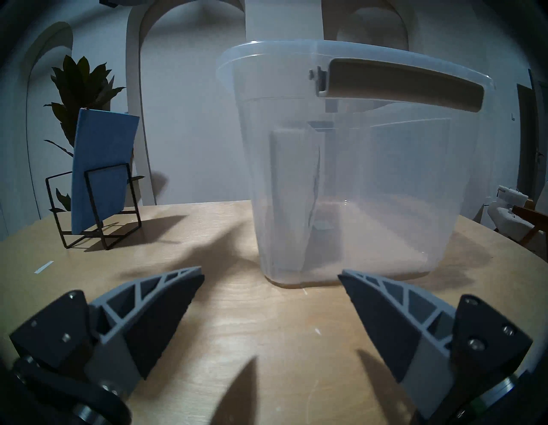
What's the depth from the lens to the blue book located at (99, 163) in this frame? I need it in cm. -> 32.3 cm
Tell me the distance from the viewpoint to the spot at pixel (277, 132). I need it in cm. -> 16.4 cm
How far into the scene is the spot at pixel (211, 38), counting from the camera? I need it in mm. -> 1287 mm
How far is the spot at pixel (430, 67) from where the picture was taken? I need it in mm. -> 137 mm
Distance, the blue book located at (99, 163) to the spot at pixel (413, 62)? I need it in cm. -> 45.1 cm
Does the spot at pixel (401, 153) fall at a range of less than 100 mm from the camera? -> Nope
